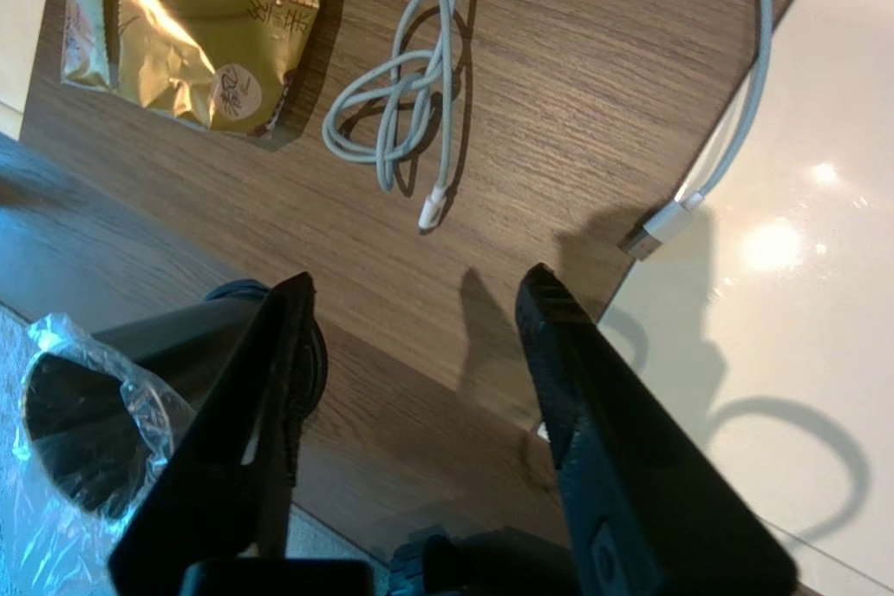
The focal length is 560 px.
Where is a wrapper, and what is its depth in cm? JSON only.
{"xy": [191, 60], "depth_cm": 24.9}
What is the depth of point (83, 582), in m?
0.548
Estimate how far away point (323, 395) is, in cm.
80.7
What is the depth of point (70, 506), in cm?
57.8
